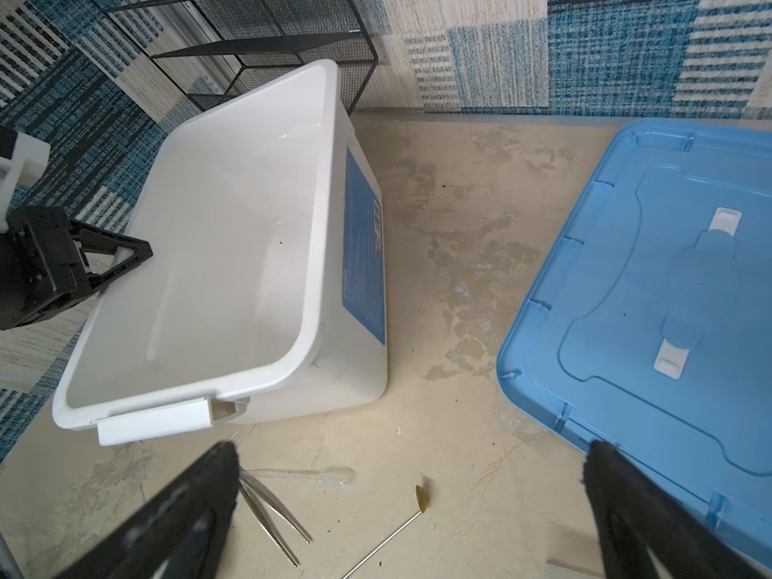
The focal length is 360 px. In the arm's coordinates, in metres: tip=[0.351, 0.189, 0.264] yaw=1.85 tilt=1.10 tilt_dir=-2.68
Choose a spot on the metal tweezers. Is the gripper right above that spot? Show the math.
Metal tweezers: at (257, 495)
Where the gripper would land: (511, 506)
Gap right in the image ≈ -0.250 m
Gap up in the image ≈ 0.014 m
Image right, in the arm's axes = (cos(yaw), sin(yaw)) = (cos(1.85), sin(1.85)) = (-0.276, 0.961)
Image up, in the arm's axes = (-sin(yaw), cos(yaw)) = (-0.961, -0.276)
Move = gap right × image right + gap up × image up = -0.250 × (-0.276, 0.961) + 0.014 × (-0.961, -0.276) = (0.056, -0.244) m
Goal = tip + move = (0.351, 0.189) + (0.056, -0.244) = (0.407, -0.055) m
Length of the move = √(0.056² + (-0.244)²) = 0.250 m
Lined up (within 0.02 m)? 0.250 ≥ 0.02, so no
